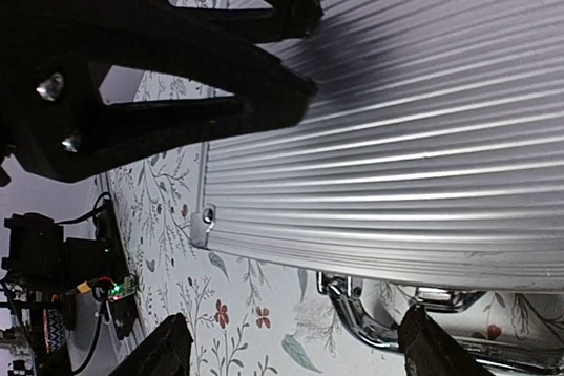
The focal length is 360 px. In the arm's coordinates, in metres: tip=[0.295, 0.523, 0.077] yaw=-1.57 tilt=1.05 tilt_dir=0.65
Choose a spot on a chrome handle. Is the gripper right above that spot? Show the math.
Chrome handle: at (353, 316)
Spot straight below the gripper: (303, 330)
Gap right in the picture ≈ -0.016 m, ignoring height (the point only appears right of the landing spot because of the viewpoint)
Gap up in the picture ≈ -0.002 m
Picture right, in the arm's axes = (cos(yaw), sin(yaw)) = (cos(-1.57), sin(-1.57)) = (0.001, -1.000)
Picture up, in the arm's axes = (-sin(yaw), cos(yaw)) = (1.000, 0.001)
Move = gap right * picture right + gap up * picture up = -0.016 * (0.001, -1.000) + (-0.002) * (1.000, 0.001) = (-0.002, 0.016) m
Goal = tip + move = (0.295, 0.523) + (-0.002, 0.016) = (0.293, 0.539) m
Distance to move = sqrt((-0.002)^2 + 0.016^2) = 0.016 m
Lined up (within 0.02 m)? 0.016 < 0.02, so yes
